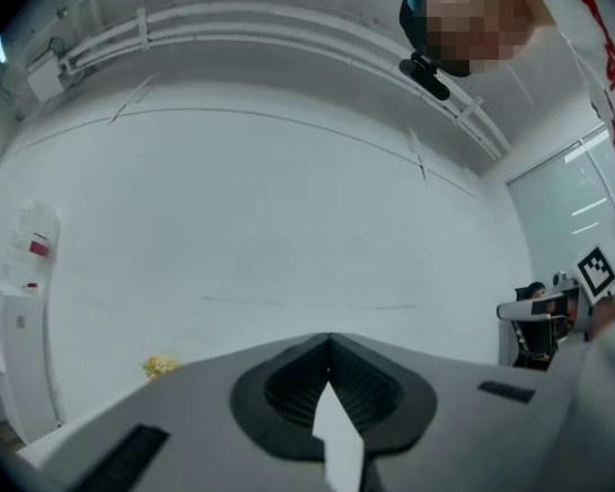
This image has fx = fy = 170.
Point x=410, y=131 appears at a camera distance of 1201 millimeters.
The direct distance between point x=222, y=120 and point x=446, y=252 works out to 1558 millimeters.
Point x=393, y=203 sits 876 millimeters from the camera.
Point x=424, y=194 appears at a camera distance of 978 millimeters.
